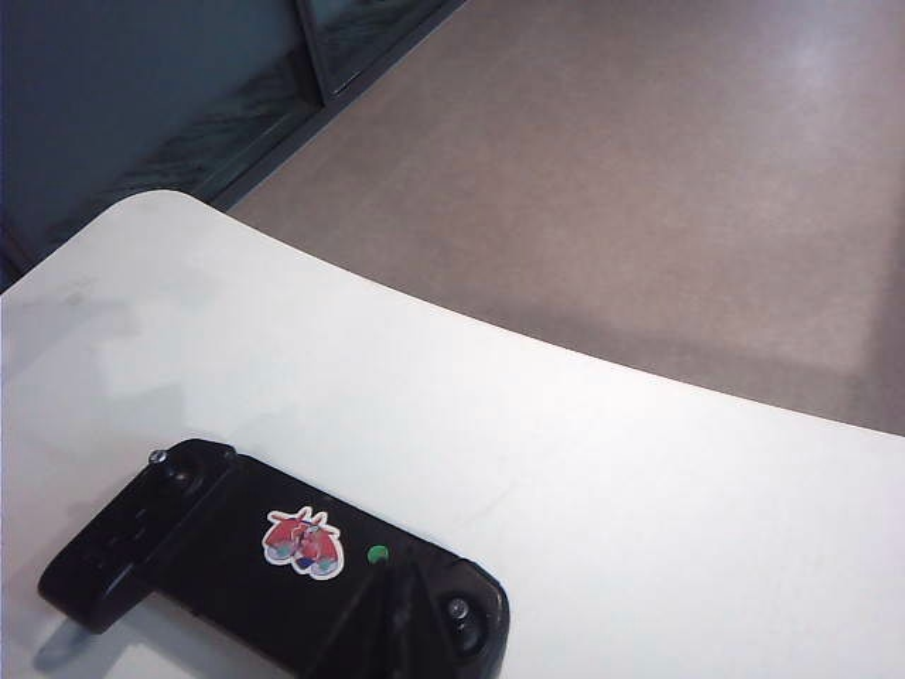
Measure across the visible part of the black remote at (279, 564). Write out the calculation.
Physical span: about 21.9 cm
Endpoints: (85, 528), (507, 608)
Apparent span = sqrt((507 - 85)^2 + (608 - 528)^2) = 430 px
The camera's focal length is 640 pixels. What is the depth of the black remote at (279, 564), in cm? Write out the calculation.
Depth = focal length * physical span / apparent span = 640 * 21.9 / 430 = 32.6 cm
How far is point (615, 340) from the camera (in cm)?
138.2
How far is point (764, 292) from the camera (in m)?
1.43
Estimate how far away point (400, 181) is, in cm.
179.1
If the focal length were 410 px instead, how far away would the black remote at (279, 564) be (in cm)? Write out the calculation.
Depth = focal length * physical span / apparent span = 410 * 21.9 / 430 = 20.9 cm
